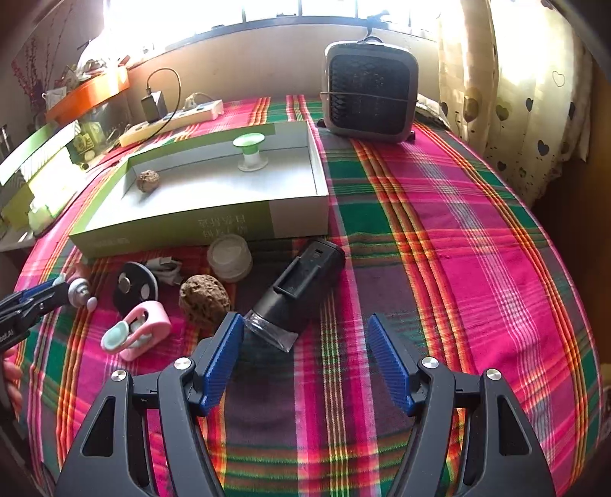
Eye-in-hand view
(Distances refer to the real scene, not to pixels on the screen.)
Give an estimate of the distance between the spot at x=317, y=144 and the spot at x=326, y=158. -> Around 4 cm, point to point.
Give an estimate of the distance between the spot at x=238, y=202 and the spot at x=273, y=85. -> Around 54 cm, point to point.
Give an estimate of the distance between the spot at x=458, y=303 and the spot at x=490, y=310. -> Around 3 cm, point to point.
How far is the spot at x=458, y=303 from where the picture was taken? -> It's 13 cm away.
Which is closest to the camera between the spot at x=126, y=177 and the spot at x=238, y=202? -> The spot at x=238, y=202 is closer to the camera.
I'd like the distance from the camera to the spot at x=326, y=158. -> Somewhere near 24 cm.
Need to know if the spot at x=490, y=310 is further from the camera than the spot at x=273, y=85. Write 1 for yes and 0 for no. -> 0
